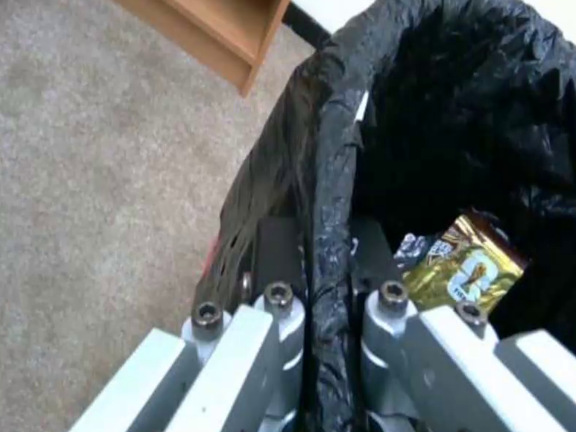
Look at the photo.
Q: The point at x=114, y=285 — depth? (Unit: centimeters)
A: 41.6 centimeters
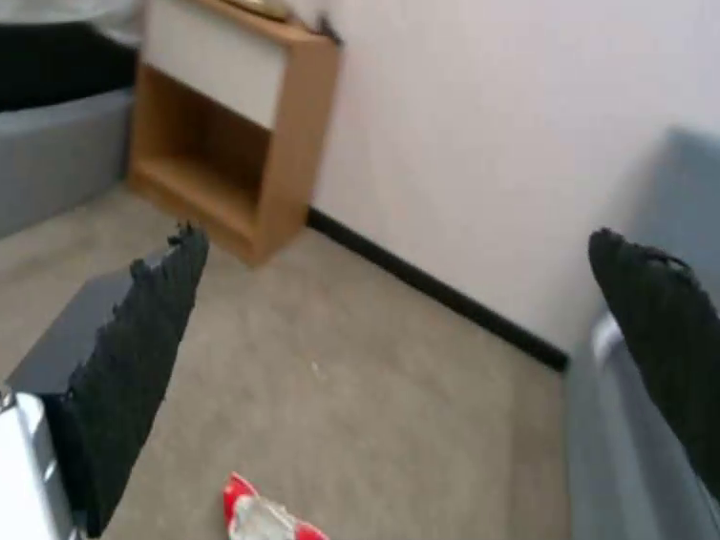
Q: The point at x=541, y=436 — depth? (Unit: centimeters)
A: 108.2 centimeters
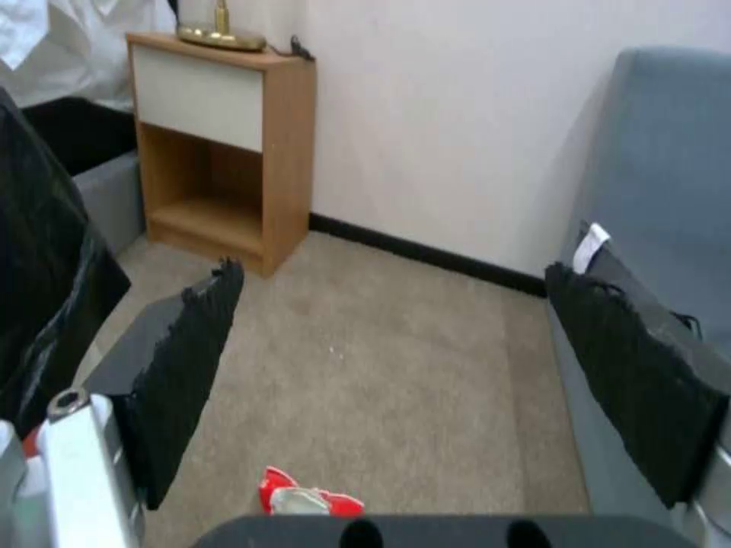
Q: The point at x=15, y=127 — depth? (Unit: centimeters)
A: 26.9 centimeters
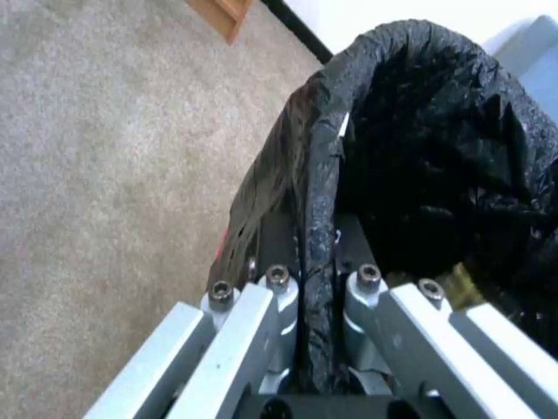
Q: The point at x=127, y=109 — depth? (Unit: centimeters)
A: 51.1 centimeters
